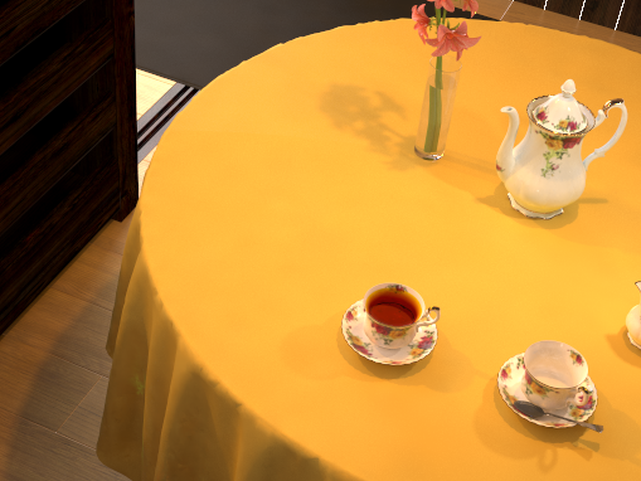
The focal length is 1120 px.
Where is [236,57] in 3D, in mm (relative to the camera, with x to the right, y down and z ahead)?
(-263, -571, 3481)

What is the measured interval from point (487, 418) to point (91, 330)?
1.26 metres

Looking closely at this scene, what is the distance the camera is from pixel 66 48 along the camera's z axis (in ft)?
7.75

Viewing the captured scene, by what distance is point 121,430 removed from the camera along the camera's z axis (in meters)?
2.02

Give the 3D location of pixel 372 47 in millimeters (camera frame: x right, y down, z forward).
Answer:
(105, -395, 2282)

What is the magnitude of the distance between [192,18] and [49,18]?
144cm

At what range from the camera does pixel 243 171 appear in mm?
1937

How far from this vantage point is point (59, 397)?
241cm

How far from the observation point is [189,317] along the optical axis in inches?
65.5

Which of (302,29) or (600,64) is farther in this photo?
(302,29)

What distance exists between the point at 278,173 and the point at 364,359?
45cm

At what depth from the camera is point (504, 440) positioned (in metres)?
1.54

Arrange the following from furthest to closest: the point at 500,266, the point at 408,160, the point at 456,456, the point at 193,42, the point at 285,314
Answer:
the point at 193,42, the point at 408,160, the point at 500,266, the point at 285,314, the point at 456,456

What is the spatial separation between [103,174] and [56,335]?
0.41 metres

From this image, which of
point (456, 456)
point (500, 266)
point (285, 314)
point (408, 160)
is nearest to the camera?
point (456, 456)

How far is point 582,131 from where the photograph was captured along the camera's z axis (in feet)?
5.93

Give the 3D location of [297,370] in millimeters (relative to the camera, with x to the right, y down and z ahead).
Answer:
(-33, 187, 1603)

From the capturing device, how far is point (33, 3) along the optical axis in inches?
84.9

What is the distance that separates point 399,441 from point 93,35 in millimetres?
1293

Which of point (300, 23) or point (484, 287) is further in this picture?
point (300, 23)

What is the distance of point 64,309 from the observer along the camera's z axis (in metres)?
2.61

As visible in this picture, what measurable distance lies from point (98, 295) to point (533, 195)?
1.21m

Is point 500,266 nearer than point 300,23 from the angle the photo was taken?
Yes
